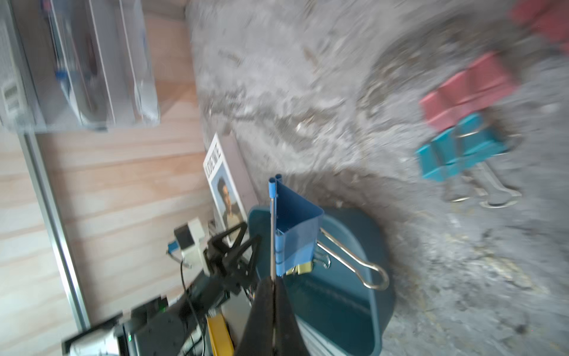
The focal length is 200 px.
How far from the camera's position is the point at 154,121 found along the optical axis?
595 mm

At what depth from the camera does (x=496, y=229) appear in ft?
0.546

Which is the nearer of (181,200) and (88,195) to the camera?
(88,195)

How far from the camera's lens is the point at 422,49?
18.3cm

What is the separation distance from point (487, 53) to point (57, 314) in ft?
3.314

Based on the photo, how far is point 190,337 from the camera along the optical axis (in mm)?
314

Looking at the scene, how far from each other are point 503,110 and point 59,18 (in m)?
0.785

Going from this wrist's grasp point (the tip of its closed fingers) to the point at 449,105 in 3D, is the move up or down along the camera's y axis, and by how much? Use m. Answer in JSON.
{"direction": "up", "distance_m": 0.104}

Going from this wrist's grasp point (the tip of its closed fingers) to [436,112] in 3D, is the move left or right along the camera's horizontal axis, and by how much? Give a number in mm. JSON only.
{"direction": "right", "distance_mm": 140}

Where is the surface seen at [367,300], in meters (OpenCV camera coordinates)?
(0.132, 0.162, 0.278)

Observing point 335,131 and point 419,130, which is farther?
point 335,131

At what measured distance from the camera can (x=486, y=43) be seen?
153 mm

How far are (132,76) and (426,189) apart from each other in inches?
27.25

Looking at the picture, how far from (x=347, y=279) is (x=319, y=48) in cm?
31.1

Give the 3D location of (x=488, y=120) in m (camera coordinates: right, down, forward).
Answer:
(0.173, -0.041, 0.160)

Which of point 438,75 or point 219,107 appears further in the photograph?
point 219,107

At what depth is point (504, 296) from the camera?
0.558ft

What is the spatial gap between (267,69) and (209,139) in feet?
1.202

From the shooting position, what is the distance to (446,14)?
16.7 cm

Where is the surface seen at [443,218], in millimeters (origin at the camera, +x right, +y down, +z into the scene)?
(166, 39, 194)

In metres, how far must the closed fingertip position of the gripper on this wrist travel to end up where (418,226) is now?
0.194

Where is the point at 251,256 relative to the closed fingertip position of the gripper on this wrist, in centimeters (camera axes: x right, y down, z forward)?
(-4.2, 8.8, 27.0)

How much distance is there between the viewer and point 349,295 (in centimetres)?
30.2

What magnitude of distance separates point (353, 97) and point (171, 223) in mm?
734

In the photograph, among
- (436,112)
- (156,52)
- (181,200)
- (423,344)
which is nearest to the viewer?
(436,112)

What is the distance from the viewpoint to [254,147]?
1.460ft

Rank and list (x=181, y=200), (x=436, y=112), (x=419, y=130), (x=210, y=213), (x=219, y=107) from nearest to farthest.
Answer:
1. (x=436, y=112)
2. (x=419, y=130)
3. (x=219, y=107)
4. (x=181, y=200)
5. (x=210, y=213)
